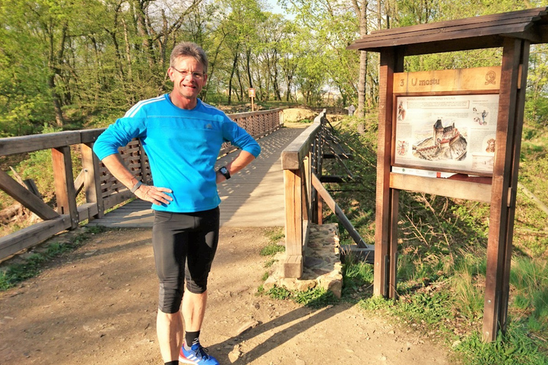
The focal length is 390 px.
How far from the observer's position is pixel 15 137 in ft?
14.5

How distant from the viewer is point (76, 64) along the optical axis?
28.1m

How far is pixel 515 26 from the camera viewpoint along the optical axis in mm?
2310

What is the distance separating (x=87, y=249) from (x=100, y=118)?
21.4m

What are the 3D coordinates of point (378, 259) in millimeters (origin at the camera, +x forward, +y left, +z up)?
(3391, -904, -668)

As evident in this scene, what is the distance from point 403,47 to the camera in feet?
10.2

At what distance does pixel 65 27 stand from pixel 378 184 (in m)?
26.8

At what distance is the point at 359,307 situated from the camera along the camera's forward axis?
3.36 metres

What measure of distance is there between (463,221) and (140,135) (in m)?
9.91

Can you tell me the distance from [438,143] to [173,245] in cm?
204

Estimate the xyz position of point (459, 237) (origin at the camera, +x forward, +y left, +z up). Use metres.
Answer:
(9.38, -4.42, -1.32)

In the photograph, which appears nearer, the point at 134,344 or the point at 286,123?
the point at 134,344

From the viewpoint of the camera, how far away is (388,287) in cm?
343

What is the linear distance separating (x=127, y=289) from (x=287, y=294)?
1559mm

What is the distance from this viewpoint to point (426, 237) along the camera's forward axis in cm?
843

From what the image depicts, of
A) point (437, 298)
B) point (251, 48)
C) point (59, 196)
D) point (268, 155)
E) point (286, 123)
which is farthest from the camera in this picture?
point (251, 48)

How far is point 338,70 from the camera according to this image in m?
21.7

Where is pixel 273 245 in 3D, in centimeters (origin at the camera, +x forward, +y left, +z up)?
(483, 1, -77)

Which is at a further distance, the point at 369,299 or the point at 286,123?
the point at 286,123

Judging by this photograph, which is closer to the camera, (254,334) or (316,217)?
(254,334)

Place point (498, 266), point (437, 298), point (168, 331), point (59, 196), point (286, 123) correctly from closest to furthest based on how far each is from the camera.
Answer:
point (168, 331) → point (498, 266) → point (437, 298) → point (59, 196) → point (286, 123)

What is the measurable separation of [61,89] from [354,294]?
25.8 meters

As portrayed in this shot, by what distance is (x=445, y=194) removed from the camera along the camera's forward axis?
9.56 feet
